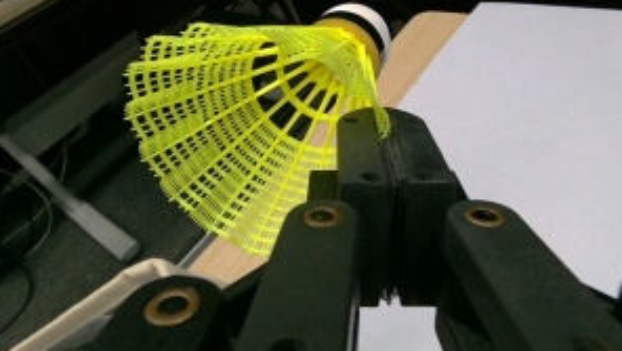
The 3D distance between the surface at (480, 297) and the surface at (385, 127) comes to 6 cm.
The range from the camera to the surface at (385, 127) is 11 cm.
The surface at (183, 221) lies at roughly 148 cm from the camera.
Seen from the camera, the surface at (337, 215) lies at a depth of 8 cm.
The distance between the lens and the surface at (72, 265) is 150 cm.
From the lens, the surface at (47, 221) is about 168 cm away.
